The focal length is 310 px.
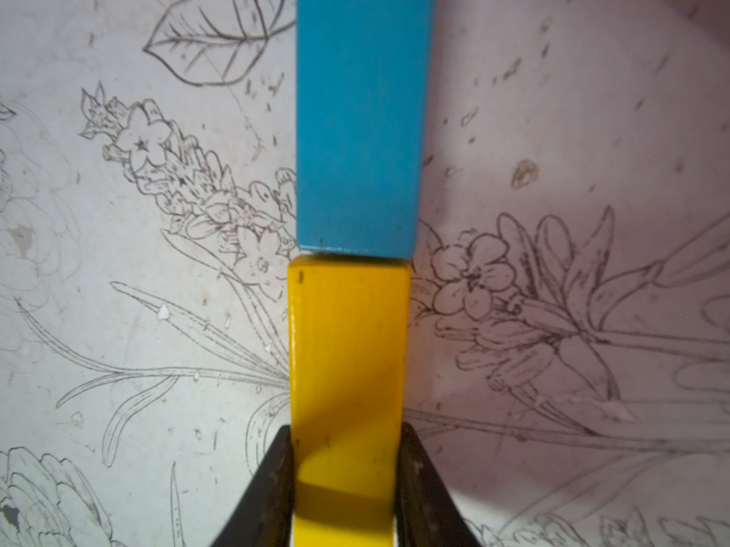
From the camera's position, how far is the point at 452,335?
89 millimetres

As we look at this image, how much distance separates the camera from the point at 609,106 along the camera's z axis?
0.235 feet

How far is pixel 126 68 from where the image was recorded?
9.1cm

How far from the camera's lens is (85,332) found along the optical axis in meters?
0.117

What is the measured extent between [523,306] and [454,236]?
25 millimetres

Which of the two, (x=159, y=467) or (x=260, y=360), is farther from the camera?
(x=159, y=467)

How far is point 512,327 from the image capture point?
8.6 centimetres

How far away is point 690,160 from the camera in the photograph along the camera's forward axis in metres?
0.071

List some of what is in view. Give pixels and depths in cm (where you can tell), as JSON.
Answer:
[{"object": "yellow bar", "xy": [347, 341], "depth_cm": 7.6}, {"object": "blue bar", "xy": [359, 128]}]

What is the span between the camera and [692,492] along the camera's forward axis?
8.6 centimetres

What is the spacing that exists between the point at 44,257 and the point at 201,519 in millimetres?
119

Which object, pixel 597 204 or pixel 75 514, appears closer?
pixel 597 204

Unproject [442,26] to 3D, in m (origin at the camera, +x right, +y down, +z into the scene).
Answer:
(0.018, -0.055, 0.074)

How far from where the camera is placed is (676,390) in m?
0.082

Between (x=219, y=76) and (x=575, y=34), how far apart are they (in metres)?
0.090

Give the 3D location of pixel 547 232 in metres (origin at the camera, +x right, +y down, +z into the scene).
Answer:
(0.045, -0.010, 0.079)

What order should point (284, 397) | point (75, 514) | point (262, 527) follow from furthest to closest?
point (75, 514) > point (284, 397) > point (262, 527)

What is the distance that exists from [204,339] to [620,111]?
131mm
